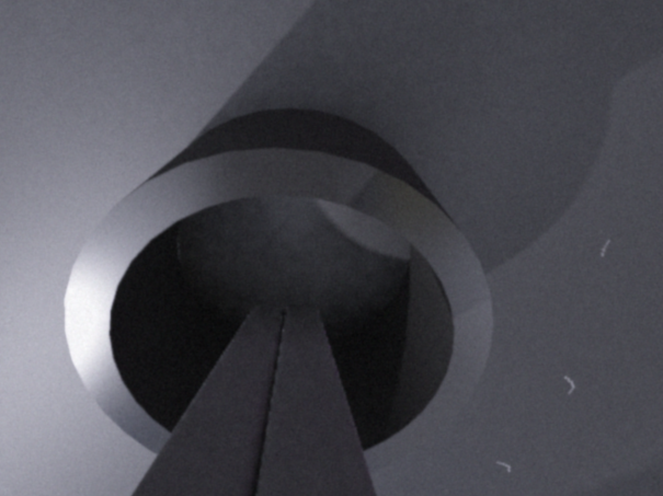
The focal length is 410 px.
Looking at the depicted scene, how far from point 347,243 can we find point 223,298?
47 mm

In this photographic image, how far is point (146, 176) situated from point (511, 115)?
0.11 m

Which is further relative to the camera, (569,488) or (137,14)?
(569,488)

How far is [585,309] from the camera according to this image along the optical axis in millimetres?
149

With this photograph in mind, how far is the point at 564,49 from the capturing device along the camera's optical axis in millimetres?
110

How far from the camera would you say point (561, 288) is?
145 mm

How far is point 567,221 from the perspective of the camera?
0.13 metres

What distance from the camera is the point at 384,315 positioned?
0.14m

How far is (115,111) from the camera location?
0.11m

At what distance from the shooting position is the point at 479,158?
123mm

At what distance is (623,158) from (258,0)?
11.5 centimetres

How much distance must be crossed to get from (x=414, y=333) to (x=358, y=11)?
0.09m

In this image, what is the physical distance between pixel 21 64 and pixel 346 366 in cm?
12.6

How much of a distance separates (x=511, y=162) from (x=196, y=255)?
0.10m

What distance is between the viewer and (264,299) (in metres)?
0.14

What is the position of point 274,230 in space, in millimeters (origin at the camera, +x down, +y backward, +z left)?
(-6, -131, 18)

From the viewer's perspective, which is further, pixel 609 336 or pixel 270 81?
pixel 609 336

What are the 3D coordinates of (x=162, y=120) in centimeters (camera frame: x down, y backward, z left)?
(-3.5, -11.5, 4.7)

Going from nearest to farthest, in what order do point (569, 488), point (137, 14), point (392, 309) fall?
point (137, 14) → point (392, 309) → point (569, 488)

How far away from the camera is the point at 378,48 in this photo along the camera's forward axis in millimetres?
108

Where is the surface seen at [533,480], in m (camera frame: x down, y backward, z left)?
(0.110, -0.194, -0.095)

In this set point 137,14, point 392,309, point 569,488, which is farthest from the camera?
point 569,488
